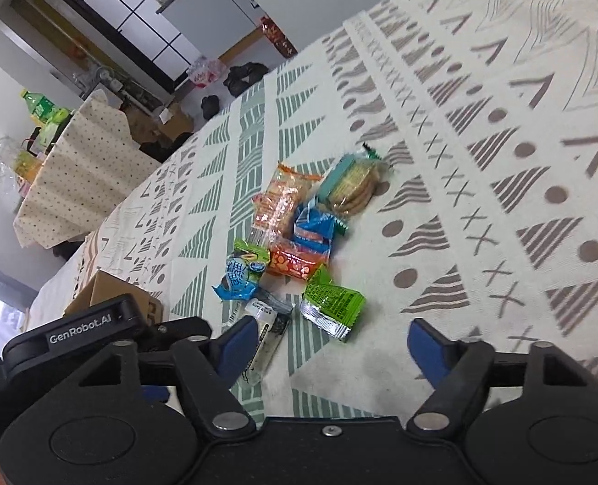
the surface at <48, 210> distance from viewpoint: 85.9 centimetres
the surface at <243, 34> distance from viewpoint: 227.1 centimetres
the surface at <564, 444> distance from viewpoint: 3.8 centimetres
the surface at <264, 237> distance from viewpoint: 29.3 centimetres
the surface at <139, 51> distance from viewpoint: 267.2 centimetres
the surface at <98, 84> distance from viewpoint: 243.9 centimetres
